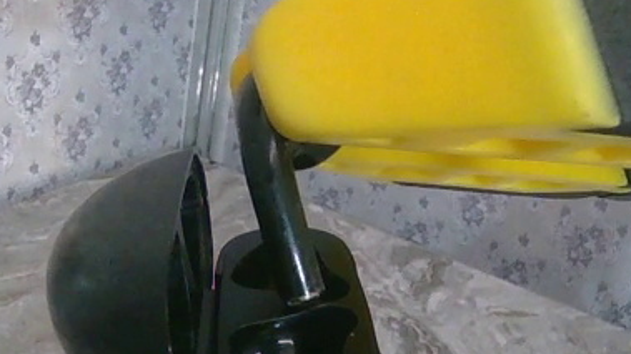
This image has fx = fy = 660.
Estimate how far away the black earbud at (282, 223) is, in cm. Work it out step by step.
Actual span: about 3.0 cm
Opposite edges: (248, 76), (302, 305)
Span in pixels = sqrt((302 - 248)^2 + (305 - 76)^2) = 235 px
Depth = focal length * actual span / span in pixels = 660 * 3.0 / 235 = 8.4 cm
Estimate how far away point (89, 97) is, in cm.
68.5
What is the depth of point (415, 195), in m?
0.749
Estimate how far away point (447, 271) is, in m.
0.632
